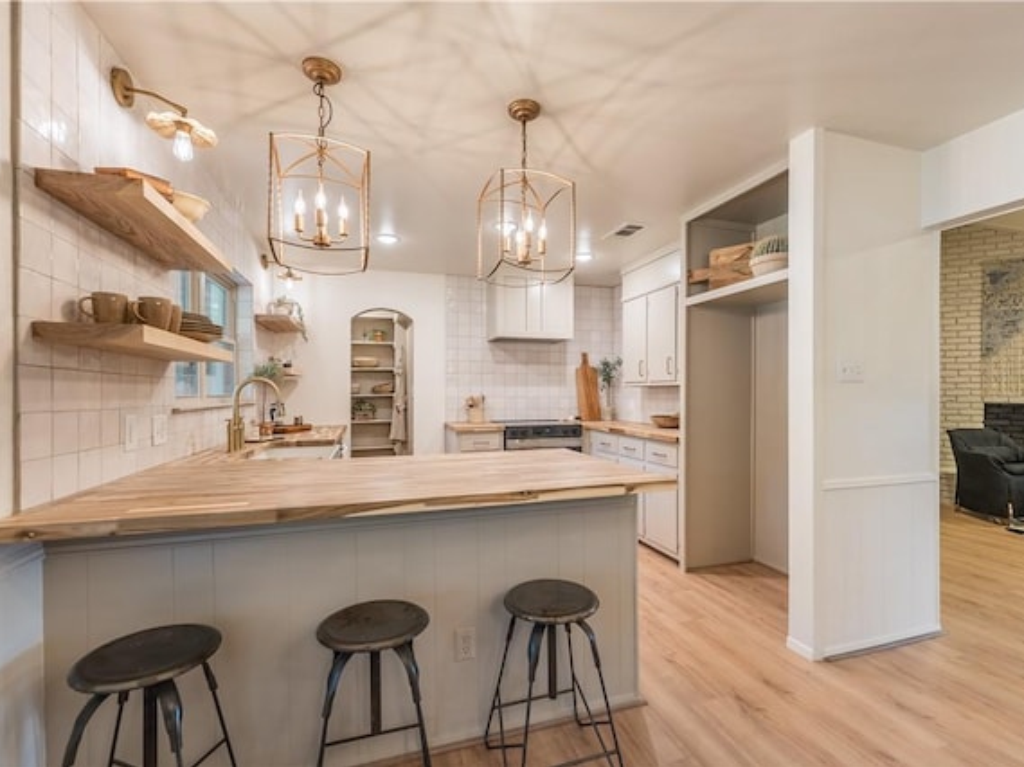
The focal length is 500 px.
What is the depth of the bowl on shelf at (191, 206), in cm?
176.7
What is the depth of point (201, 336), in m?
1.912
